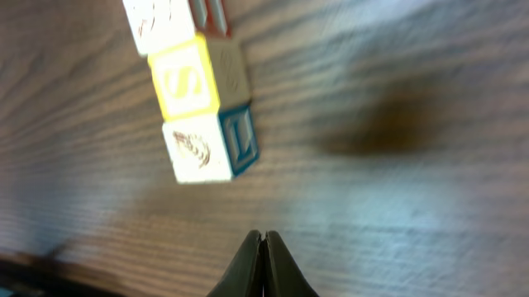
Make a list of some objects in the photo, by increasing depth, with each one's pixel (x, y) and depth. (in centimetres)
- wooden alphabet block: [200, 75], 10.6 cm
- wooden alphabet block: [157, 25], 10.7 cm
- wooden alphabet block: [206, 148], 11.5 cm

